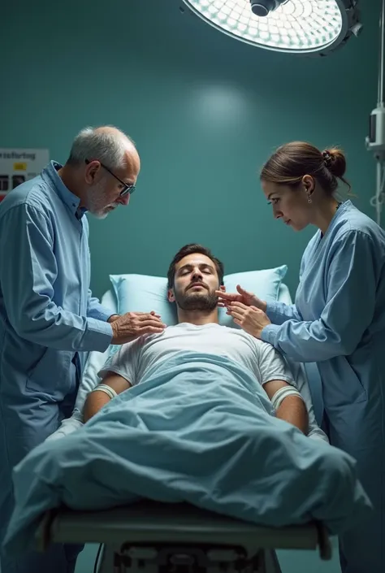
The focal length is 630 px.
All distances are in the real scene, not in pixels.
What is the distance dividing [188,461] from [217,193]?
1778 mm

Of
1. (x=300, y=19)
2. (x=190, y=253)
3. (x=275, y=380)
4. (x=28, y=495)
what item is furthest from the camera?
(x=190, y=253)

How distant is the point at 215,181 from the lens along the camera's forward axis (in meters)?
2.88

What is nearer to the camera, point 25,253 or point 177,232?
point 25,253

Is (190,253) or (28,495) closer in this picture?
(28,495)

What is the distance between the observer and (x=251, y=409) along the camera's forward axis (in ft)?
4.75

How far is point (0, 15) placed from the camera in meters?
2.78

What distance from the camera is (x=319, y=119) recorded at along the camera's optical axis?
9.38ft

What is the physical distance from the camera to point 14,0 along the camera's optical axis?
109 inches

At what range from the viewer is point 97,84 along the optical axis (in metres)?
2.82

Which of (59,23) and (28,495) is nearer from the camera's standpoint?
(28,495)

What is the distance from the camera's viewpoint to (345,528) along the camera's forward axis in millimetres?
1247

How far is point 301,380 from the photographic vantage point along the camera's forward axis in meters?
2.13

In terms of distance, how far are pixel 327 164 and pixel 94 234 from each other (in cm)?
126

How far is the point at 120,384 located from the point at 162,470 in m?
0.76

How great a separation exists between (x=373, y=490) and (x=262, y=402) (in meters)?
0.44

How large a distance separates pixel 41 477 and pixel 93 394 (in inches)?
26.9

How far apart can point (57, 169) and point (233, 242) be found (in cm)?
107

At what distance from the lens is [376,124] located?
2291 millimetres

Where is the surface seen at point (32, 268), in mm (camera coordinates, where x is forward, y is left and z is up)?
(1733, 440, 49)

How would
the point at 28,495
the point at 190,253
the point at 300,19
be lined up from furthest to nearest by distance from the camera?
the point at 190,253 → the point at 300,19 → the point at 28,495

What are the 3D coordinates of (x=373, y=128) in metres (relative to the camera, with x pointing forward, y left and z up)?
(2.30, -0.66, 0.58)

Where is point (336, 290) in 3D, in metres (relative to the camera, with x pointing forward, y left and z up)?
(1.81, -0.41, -0.01)
